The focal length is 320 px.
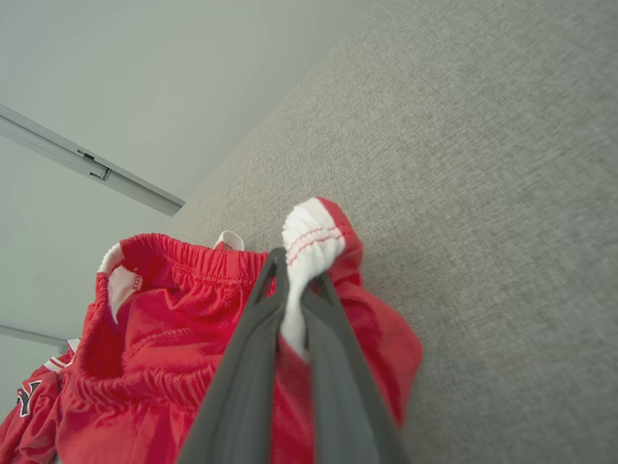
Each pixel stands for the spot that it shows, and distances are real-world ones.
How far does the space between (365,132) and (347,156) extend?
17 millimetres

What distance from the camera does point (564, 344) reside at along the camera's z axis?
0.091 meters

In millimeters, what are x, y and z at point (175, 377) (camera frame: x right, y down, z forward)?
(-57, 62, 131)

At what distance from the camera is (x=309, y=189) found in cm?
19.5

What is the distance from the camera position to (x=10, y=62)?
469 mm

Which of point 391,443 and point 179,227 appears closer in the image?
point 391,443

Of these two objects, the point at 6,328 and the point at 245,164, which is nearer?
the point at 245,164

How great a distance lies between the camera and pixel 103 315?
0.537 feet

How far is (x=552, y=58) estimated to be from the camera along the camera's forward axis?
0.415ft

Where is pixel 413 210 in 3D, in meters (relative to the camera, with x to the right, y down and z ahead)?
(0.044, -0.009, 0.139)

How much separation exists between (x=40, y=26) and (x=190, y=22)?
0.760 ft

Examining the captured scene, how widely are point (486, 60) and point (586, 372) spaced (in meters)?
0.129

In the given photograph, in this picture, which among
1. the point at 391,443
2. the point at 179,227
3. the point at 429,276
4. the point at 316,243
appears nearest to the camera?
the point at 391,443

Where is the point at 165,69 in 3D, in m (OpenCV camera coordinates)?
(-0.245, -0.280, 0.523)

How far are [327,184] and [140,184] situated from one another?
0.664 metres

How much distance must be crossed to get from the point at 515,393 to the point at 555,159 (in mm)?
76

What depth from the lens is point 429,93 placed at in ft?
0.534

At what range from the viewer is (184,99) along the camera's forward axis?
56.7 centimetres

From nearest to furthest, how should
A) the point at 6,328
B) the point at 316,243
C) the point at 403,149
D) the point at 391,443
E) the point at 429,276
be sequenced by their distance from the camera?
the point at 391,443 → the point at 316,243 → the point at 429,276 → the point at 403,149 → the point at 6,328

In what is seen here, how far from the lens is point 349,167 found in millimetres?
178

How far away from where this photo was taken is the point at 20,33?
1.452ft

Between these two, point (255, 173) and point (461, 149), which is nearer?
point (461, 149)

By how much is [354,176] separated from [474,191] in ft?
0.206
